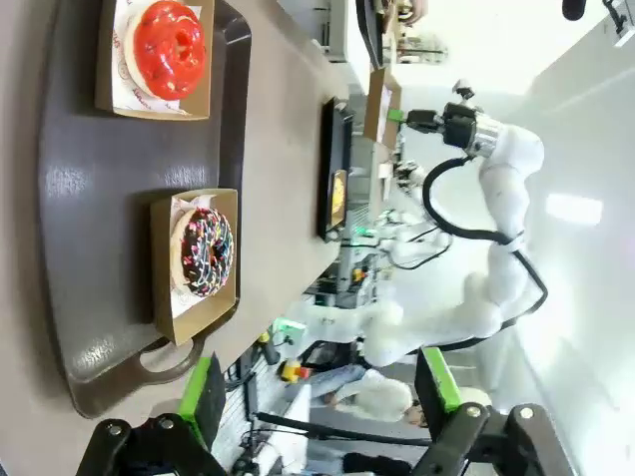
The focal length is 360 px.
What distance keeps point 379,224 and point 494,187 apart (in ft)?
8.404

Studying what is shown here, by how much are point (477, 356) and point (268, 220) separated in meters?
4.673

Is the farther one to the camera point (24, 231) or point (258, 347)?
point (258, 347)

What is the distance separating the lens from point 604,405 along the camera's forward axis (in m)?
1.584

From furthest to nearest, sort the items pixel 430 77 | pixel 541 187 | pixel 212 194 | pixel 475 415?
pixel 430 77 → pixel 541 187 → pixel 212 194 → pixel 475 415

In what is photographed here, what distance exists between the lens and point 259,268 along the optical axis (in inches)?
23.46

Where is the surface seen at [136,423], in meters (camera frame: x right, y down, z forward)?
(-0.184, 0.188, 0.301)

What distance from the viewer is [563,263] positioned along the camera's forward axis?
2.542 metres

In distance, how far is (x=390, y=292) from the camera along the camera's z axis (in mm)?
2727

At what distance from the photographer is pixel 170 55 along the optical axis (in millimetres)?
253

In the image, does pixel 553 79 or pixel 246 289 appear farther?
pixel 553 79

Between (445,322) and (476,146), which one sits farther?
(445,322)

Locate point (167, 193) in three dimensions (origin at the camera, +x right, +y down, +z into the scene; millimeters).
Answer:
(-149, -45, 338)

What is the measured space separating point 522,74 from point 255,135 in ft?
14.267

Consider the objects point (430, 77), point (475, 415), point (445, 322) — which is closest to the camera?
point (475, 415)

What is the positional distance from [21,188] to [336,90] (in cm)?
96.0

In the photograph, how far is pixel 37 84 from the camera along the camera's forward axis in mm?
175

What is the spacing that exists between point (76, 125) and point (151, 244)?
136 millimetres

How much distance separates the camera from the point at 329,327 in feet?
3.726

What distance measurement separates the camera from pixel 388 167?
2.915 meters

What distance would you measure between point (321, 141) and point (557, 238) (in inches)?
109.43

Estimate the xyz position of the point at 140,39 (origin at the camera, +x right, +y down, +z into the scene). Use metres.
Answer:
(-0.138, -0.156, 0.229)

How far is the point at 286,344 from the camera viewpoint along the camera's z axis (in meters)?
1.166
